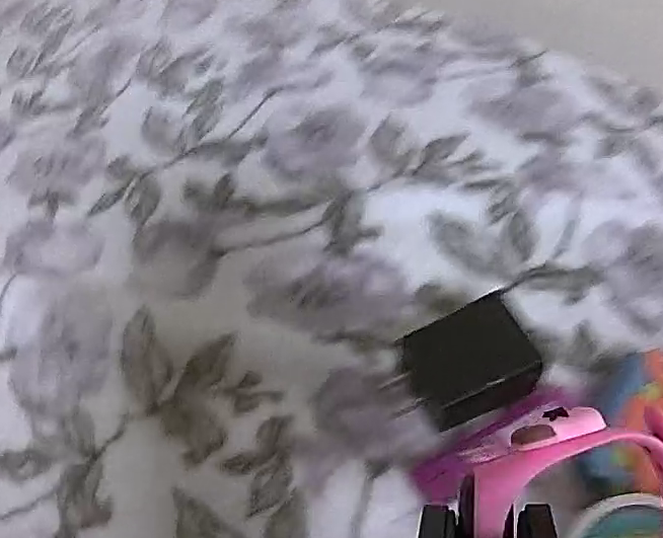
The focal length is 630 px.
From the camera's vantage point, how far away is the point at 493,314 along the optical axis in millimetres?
254

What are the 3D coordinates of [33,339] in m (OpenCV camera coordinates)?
(-0.152, 0.029, 0.289)

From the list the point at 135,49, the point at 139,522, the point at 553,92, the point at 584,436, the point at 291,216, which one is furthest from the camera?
the point at 135,49

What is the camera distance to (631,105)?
0.400m

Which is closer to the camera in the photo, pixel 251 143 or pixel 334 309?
pixel 334 309

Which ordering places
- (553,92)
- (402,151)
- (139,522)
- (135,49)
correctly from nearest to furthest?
(139,522), (402,151), (553,92), (135,49)

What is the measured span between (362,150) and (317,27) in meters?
0.159

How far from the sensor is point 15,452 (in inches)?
9.95

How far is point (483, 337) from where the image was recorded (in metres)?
0.248

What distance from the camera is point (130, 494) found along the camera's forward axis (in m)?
0.239

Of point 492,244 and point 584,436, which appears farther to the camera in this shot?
point 492,244

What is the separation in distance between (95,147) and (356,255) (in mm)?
199

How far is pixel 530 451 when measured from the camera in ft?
0.353

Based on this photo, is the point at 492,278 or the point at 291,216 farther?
the point at 291,216

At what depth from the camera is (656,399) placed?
23.3cm

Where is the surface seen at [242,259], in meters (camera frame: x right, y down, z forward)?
(-0.045, -0.005, 0.317)

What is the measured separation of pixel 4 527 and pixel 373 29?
1.348ft

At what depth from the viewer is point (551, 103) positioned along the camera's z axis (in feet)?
1.302

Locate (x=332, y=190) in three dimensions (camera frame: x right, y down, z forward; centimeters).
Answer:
(-0.1, -4.3, 34.5)

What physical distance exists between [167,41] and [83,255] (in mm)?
225

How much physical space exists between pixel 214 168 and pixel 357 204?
0.091 metres

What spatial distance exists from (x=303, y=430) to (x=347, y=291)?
0.075 m

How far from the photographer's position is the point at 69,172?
37.2 centimetres
